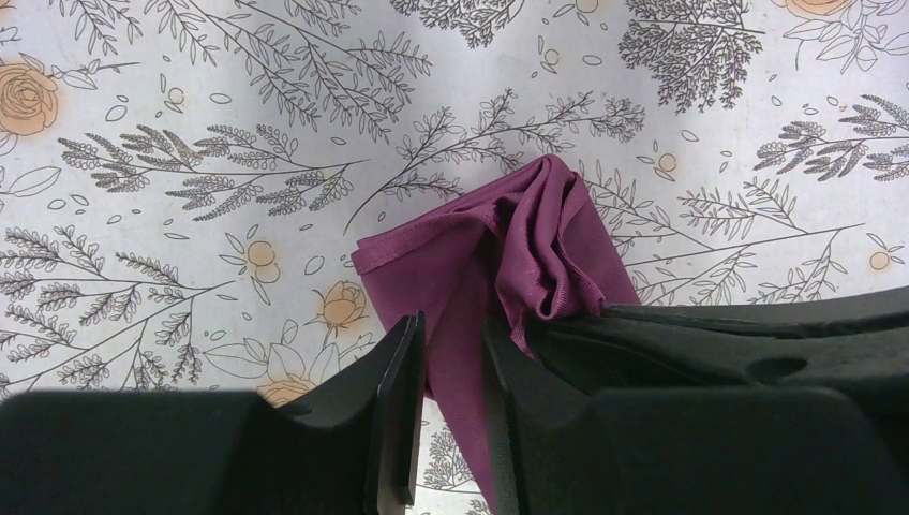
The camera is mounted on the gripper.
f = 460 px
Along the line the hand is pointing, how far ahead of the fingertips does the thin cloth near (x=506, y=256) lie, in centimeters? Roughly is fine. 1 cm
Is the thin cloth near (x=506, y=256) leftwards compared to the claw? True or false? False
